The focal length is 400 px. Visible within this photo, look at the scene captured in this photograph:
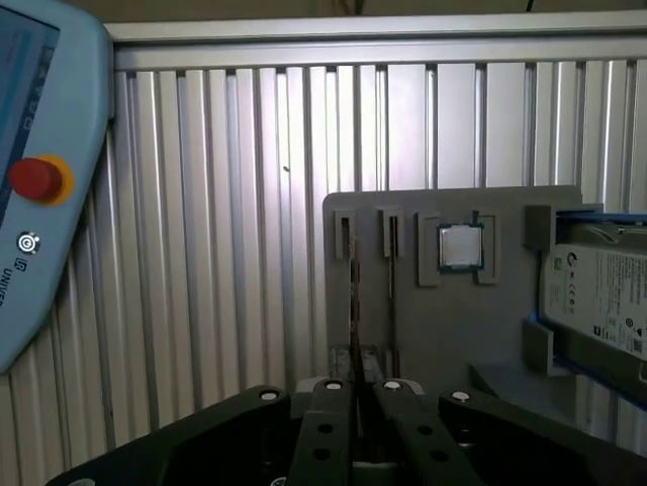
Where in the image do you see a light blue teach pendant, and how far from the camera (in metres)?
[40,253], 0.296 metres

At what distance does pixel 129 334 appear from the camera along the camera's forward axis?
336mm

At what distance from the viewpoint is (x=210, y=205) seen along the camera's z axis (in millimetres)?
325

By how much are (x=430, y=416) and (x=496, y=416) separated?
0.017 meters

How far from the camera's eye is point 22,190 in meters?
0.271

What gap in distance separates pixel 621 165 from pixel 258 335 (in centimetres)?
32.7

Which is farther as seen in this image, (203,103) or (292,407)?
(203,103)

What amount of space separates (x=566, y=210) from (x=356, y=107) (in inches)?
6.76

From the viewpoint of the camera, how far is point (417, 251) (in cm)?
31.4

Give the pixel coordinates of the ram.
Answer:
[355,304]

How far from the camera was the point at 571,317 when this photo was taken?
276 millimetres

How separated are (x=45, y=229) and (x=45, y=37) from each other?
0.136 metres

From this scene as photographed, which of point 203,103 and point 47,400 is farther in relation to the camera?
point 47,400

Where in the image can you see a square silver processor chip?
[459, 246]

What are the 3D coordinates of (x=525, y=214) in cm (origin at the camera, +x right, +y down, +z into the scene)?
(15.8, -2.6, 31.2)

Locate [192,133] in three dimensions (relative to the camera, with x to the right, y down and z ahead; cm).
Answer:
(-10.6, -9.2, 31.9)

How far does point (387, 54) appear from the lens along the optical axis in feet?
1.017

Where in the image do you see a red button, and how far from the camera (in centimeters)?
[36, 177], 27.1 centimeters

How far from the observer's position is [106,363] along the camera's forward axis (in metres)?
0.341

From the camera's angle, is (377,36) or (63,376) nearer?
(377,36)

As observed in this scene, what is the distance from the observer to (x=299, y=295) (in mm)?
331
